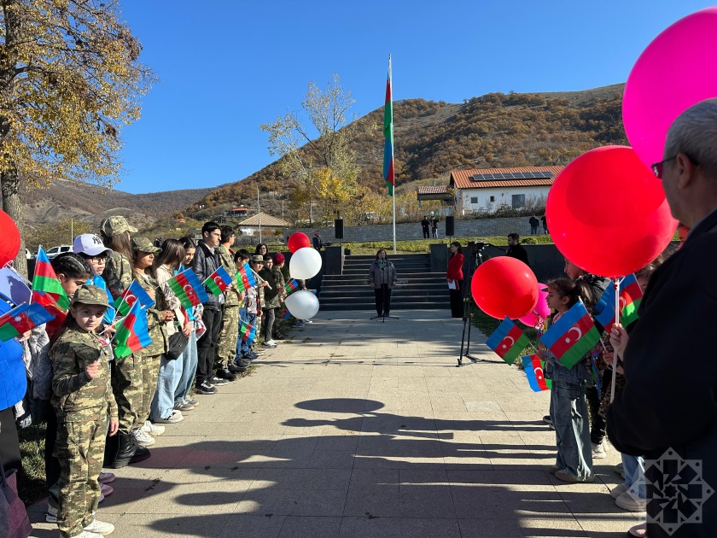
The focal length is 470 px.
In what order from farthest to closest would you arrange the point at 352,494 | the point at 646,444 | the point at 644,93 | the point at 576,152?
1. the point at 576,152
2. the point at 352,494
3. the point at 644,93
4. the point at 646,444

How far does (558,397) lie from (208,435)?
3067 millimetres

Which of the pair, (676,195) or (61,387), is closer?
(676,195)

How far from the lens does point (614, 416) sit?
1.29 meters

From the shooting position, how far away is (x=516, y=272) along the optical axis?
14.6 feet

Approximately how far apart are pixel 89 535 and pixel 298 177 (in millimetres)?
40714

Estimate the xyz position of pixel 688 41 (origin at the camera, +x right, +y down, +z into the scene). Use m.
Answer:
(1.53, -1.06, 2.16)

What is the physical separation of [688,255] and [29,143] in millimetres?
13442

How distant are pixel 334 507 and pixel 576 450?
1.75 m

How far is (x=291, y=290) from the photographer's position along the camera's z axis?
922cm

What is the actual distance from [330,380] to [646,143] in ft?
16.0

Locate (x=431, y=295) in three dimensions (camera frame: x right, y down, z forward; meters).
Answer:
(2.36, 0.84, 15.06)

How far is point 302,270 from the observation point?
822 cm

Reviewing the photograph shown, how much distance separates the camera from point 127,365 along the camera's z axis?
3.61 m

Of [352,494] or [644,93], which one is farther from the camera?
[352,494]

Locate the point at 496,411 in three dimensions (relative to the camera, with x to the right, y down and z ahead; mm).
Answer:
(1458, 1503, 4926)

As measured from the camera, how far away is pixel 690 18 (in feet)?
7.19

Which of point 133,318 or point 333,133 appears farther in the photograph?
point 333,133

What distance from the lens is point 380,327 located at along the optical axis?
1099cm

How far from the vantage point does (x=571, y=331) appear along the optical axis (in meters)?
3.20

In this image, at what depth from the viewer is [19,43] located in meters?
10.3

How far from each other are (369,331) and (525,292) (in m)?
6.27

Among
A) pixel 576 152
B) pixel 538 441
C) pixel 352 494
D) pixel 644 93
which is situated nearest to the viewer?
pixel 644 93
